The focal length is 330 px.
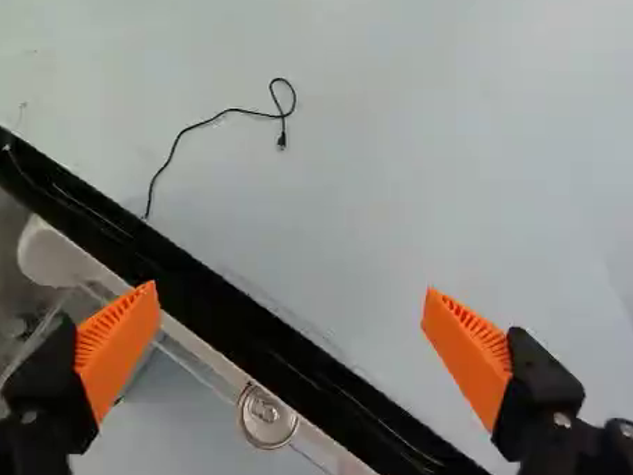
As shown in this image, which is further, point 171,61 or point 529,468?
point 171,61

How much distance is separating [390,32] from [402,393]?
126.5 centimetres

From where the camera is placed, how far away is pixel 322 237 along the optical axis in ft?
3.52

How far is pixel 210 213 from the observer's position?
1079mm

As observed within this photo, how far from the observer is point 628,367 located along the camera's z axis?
1032 mm

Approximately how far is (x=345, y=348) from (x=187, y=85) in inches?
42.16

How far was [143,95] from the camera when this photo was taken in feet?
3.86

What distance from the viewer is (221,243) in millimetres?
1057

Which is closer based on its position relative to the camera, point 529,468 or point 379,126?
point 529,468

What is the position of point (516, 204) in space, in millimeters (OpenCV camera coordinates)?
(651, -109, 1132)

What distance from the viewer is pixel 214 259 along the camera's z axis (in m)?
1.05

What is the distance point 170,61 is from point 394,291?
116.6cm

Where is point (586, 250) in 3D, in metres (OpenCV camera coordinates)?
(0.851, 0.039, 1.110)

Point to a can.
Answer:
[266,417]

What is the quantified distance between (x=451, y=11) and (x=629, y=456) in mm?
1606

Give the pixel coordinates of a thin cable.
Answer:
(207, 120)

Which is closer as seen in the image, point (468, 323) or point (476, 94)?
point (468, 323)

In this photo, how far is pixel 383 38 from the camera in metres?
1.27

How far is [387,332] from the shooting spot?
1010 mm
